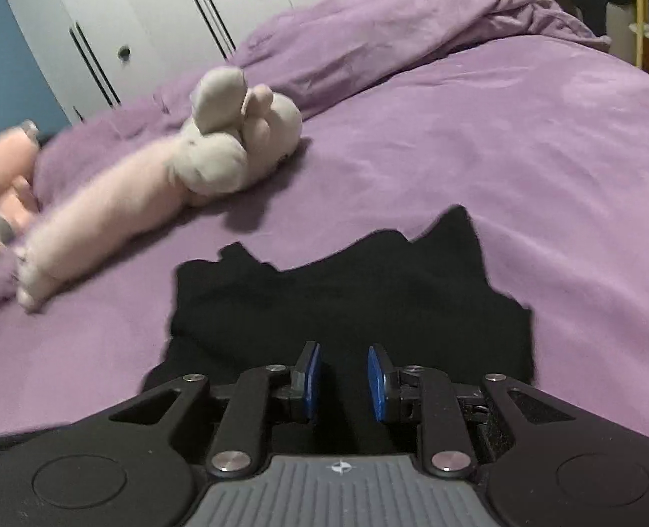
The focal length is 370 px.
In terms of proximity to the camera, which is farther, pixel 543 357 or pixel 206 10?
pixel 206 10

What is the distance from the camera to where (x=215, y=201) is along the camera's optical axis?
0.493 metres

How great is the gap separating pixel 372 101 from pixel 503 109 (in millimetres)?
244

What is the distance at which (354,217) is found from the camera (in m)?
0.318

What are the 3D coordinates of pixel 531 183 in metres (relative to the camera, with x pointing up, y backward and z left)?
(0.060, -0.241, -0.153)

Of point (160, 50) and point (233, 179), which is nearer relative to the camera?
point (233, 179)

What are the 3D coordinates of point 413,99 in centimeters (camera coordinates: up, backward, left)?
(23.4, -48.3, -12.4)

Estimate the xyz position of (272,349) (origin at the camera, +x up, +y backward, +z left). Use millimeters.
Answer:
(-40, -171, 24)

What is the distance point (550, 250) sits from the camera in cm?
19.1

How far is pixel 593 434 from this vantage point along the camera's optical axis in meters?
0.053

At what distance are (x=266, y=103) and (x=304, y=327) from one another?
1.018 feet

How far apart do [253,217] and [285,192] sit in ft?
0.154

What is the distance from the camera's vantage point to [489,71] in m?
0.455

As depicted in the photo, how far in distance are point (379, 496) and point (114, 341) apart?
0.391 meters

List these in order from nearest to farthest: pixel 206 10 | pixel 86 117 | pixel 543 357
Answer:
pixel 543 357 → pixel 206 10 → pixel 86 117

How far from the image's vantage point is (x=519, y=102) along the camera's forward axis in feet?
1.137

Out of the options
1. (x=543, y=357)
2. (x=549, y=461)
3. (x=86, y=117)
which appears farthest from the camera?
(x=86, y=117)

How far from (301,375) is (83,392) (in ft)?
1.106

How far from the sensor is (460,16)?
573 millimetres

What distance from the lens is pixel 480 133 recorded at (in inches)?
12.76

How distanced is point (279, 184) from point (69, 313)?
1.283 feet

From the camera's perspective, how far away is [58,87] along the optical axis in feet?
5.690
